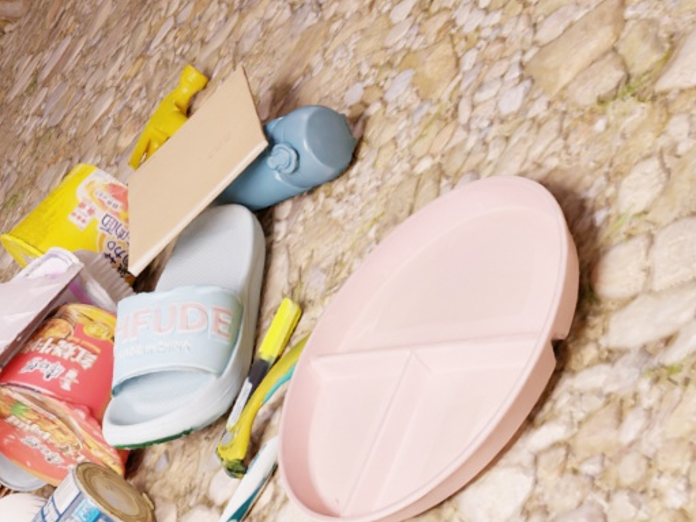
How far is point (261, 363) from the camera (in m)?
0.889
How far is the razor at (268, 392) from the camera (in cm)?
84.5
